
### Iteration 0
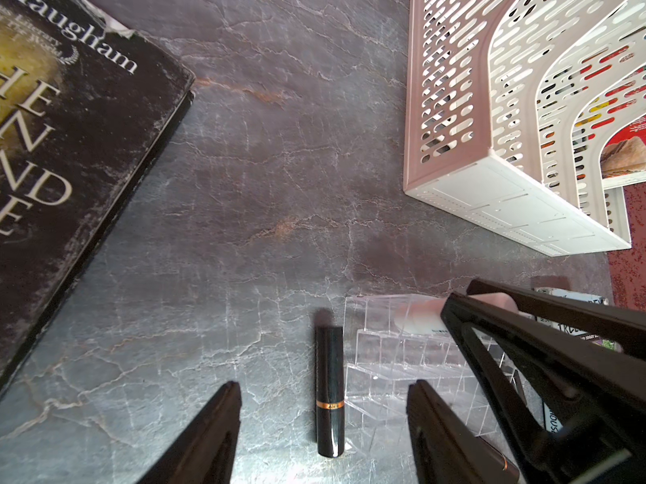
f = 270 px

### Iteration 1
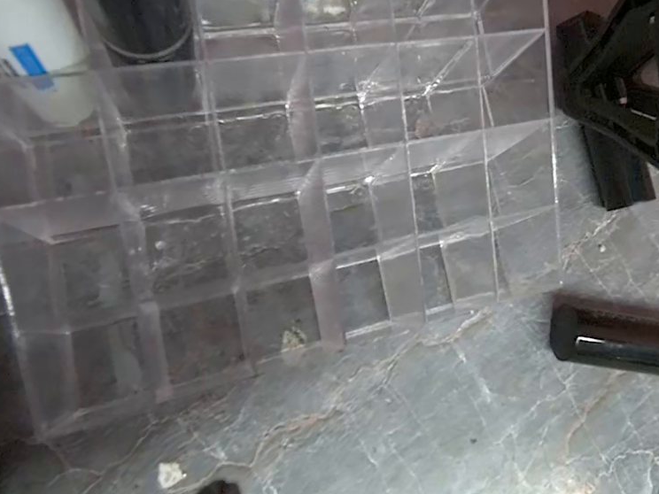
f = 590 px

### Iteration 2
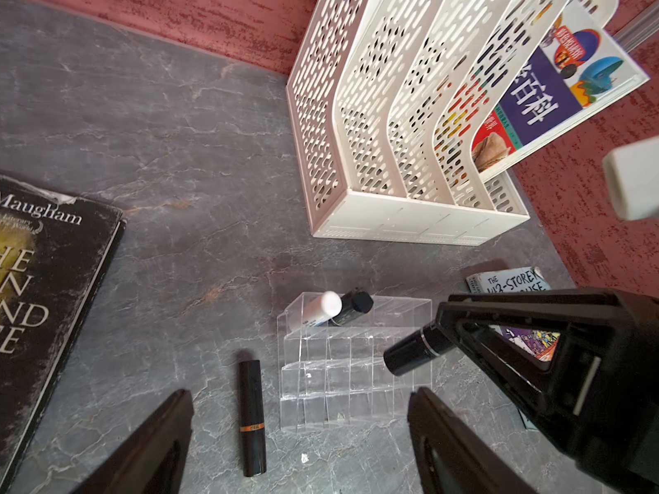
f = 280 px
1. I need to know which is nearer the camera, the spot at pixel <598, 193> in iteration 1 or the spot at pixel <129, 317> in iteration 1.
the spot at pixel <129, 317> in iteration 1
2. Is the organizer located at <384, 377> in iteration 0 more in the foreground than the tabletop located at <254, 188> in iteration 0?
no

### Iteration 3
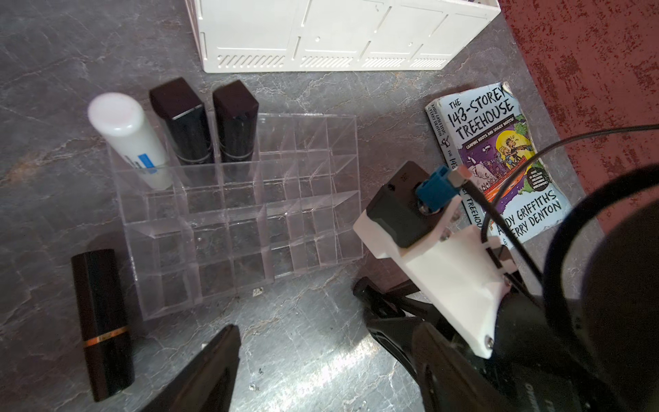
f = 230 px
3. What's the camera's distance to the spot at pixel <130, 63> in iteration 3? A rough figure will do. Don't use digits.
nineteen centimetres
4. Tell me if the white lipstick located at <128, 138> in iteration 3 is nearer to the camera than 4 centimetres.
no
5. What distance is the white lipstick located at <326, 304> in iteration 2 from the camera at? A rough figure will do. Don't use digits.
twenty-one centimetres
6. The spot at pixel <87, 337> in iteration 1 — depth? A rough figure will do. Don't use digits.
twenty centimetres
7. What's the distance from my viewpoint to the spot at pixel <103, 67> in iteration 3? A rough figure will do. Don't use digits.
eighteen centimetres
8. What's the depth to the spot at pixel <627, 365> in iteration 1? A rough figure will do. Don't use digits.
twenty-one centimetres
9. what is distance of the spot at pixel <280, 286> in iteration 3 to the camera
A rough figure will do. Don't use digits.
nineteen centimetres
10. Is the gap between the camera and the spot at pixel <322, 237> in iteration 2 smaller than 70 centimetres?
yes
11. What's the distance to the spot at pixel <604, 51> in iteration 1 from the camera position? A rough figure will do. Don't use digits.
nineteen centimetres
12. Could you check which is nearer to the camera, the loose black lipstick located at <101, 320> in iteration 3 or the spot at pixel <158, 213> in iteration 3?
the loose black lipstick located at <101, 320> in iteration 3
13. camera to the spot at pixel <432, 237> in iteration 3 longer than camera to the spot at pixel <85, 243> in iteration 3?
no
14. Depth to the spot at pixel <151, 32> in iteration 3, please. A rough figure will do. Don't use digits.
twenty centimetres
